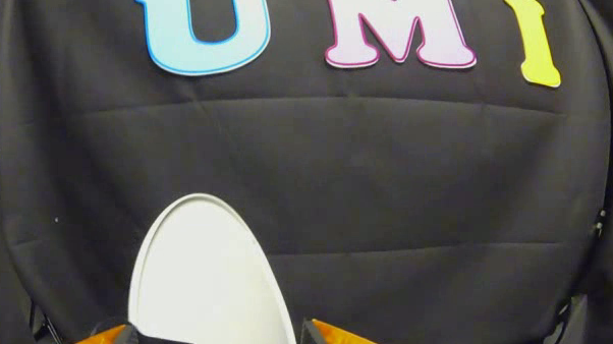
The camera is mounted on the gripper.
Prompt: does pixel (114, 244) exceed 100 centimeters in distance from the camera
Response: no

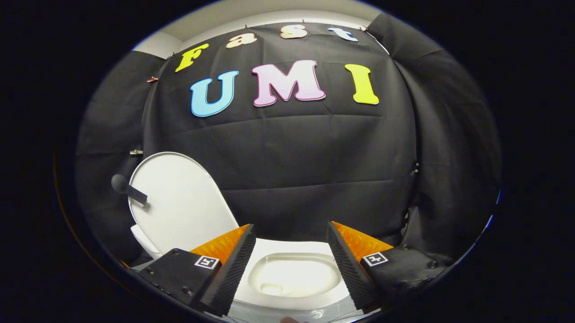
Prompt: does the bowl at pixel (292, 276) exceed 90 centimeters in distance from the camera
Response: no

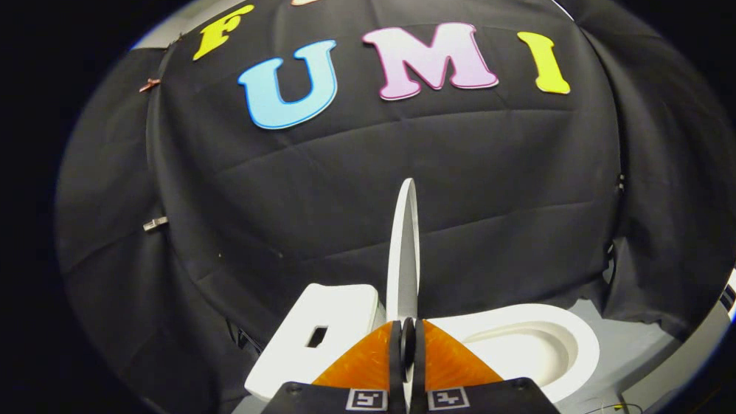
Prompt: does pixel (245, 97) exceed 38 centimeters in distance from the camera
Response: yes

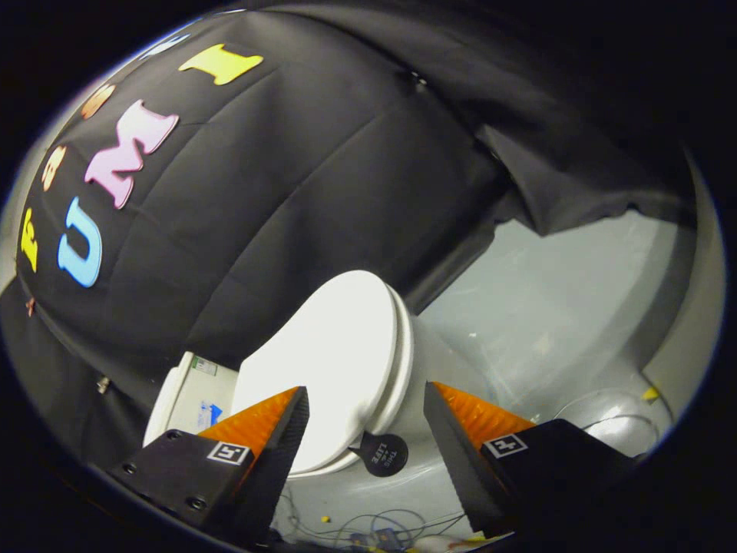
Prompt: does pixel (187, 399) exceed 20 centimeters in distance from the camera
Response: yes

